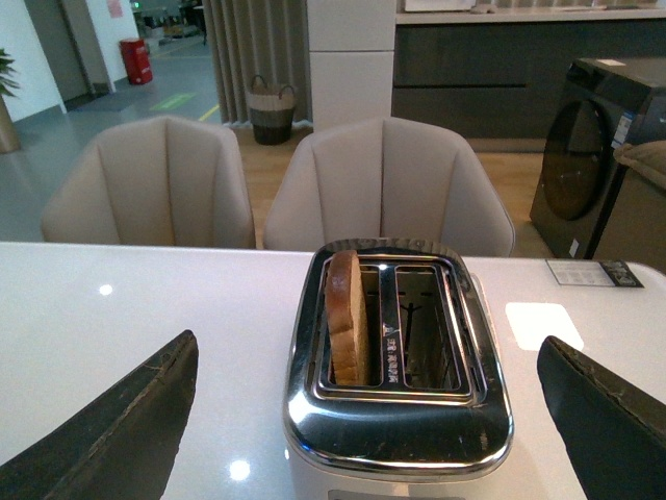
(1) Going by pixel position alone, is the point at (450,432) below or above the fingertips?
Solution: Below.
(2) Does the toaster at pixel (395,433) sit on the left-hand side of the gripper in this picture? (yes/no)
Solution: No.
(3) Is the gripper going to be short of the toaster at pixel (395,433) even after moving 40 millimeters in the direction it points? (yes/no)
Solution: Yes.
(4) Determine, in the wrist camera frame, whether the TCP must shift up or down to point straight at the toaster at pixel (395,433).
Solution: Down.
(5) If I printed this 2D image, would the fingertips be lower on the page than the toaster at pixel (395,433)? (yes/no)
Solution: No.
